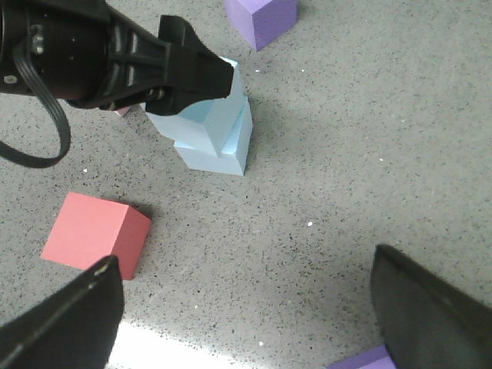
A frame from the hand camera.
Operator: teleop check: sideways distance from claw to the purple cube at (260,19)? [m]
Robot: Should be 0.012 meters to the right.
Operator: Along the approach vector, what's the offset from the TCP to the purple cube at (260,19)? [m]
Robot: 0.339 meters from the fingertips.
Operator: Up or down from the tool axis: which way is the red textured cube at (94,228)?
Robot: You'd move down.
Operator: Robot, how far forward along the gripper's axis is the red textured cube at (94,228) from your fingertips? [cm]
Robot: Approximately 19.4 centimeters.
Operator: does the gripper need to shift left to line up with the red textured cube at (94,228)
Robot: yes
